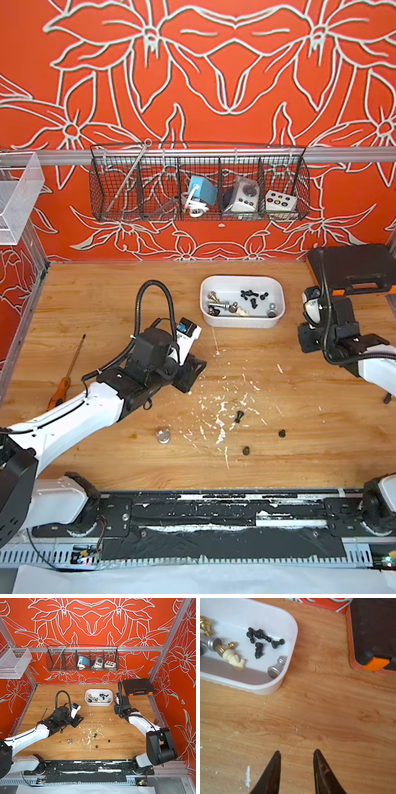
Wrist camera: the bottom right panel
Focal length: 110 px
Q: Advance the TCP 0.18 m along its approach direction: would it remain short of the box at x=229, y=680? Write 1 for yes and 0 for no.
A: 0
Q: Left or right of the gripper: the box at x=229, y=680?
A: Left.
